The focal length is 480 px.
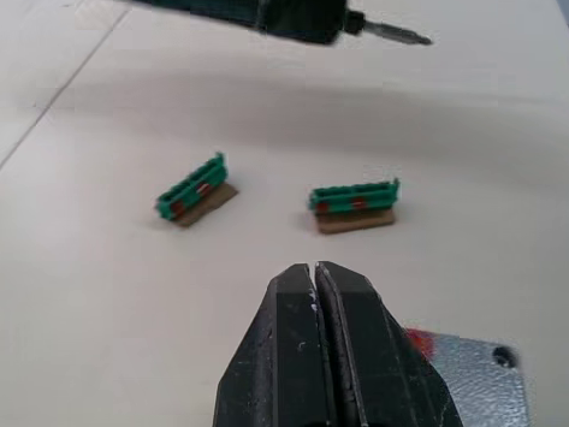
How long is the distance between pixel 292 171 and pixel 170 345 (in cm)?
12.2

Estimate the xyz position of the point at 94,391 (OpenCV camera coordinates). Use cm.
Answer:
(-7.4, 6.9, 17.6)

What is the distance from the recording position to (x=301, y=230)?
241 millimetres

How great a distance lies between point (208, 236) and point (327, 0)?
0.439ft

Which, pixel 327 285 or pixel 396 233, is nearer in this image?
pixel 327 285

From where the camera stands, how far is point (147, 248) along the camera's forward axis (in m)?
0.230

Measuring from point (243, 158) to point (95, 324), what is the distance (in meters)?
0.125

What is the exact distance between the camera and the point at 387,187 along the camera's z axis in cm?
23.9

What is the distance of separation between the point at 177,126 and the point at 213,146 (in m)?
0.030

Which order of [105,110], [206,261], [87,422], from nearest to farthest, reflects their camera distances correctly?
[87,422]
[206,261]
[105,110]

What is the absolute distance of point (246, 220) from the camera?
0.803ft

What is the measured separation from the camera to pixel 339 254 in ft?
0.759

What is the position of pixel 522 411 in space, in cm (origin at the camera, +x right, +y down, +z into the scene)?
(7.0, 5.9, 13.7)

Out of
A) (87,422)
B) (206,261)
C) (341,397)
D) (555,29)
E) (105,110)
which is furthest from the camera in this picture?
(555,29)

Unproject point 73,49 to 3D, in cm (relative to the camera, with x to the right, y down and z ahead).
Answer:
(-16.1, -12.5, 35.9)

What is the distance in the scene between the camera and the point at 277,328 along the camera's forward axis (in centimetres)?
6.8

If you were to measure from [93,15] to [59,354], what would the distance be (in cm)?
31.9

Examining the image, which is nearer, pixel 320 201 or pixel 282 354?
pixel 282 354

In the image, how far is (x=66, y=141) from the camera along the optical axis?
28.3cm

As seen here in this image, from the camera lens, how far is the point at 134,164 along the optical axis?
0.271m

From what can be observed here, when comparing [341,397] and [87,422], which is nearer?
[341,397]

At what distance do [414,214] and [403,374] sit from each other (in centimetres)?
19.5

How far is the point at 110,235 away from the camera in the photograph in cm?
23.4
